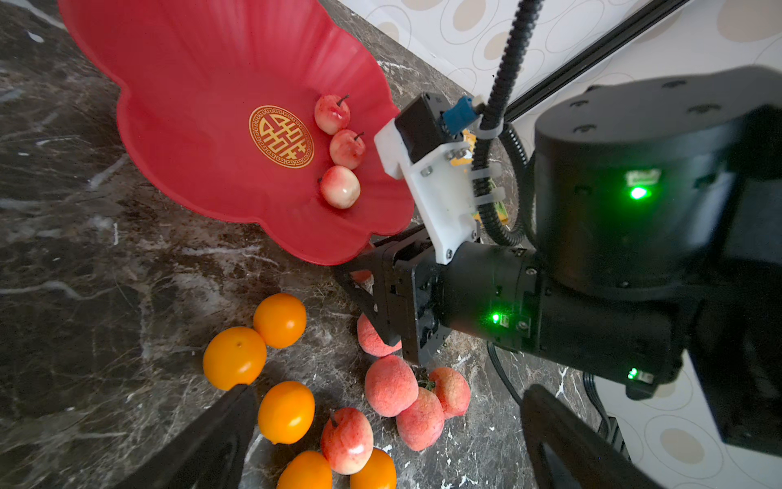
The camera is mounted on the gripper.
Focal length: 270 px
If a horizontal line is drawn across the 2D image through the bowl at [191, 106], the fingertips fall below it.
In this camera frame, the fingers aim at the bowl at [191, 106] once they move up.
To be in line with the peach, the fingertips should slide 1.1 cm to the left.
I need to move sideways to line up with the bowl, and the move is 14.3 cm to the left.
